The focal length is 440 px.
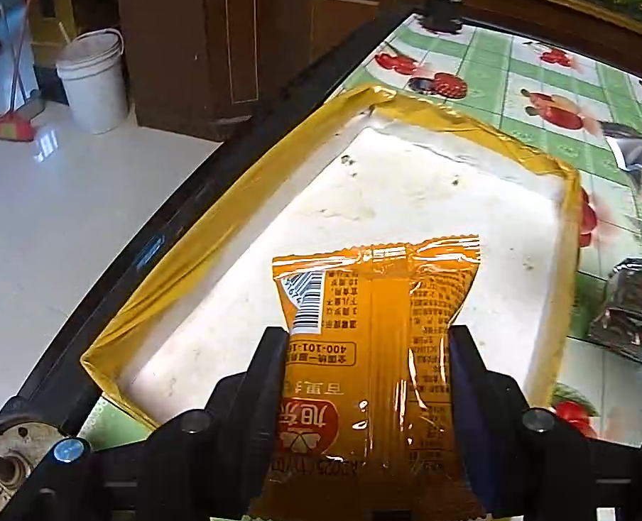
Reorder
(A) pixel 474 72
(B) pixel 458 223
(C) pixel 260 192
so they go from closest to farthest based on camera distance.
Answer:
(C) pixel 260 192 → (B) pixel 458 223 → (A) pixel 474 72

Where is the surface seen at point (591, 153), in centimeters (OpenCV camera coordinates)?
(26.8, -10.3, 36.6)

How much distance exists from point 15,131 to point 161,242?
1984 mm

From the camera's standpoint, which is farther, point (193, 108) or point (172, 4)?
point (193, 108)

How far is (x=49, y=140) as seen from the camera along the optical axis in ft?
5.42

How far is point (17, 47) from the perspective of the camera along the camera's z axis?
1602mm

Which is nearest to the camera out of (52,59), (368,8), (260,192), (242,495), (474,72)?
(242,495)

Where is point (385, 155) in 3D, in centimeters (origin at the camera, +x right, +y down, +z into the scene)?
(5.0, -8.2, 33.6)

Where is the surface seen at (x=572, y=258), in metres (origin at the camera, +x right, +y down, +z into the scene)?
(0.143, 0.001, 0.222)

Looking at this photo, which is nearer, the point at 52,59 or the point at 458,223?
the point at 458,223

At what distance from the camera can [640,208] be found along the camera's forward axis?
1.029 ft

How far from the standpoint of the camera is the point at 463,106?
1.339ft

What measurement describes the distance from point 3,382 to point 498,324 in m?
1.24

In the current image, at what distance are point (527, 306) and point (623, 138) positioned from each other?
13.5 centimetres

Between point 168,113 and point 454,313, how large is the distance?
5.673ft

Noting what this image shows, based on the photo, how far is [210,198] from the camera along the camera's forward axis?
29.5cm

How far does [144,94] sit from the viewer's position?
1.58 meters

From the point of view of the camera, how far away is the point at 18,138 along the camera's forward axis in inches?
64.37

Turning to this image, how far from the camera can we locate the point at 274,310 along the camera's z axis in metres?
0.24

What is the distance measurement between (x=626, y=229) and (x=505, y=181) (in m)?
0.11

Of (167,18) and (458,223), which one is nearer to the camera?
(458,223)

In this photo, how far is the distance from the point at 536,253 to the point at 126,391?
26.5 cm

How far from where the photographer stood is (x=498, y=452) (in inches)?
2.78
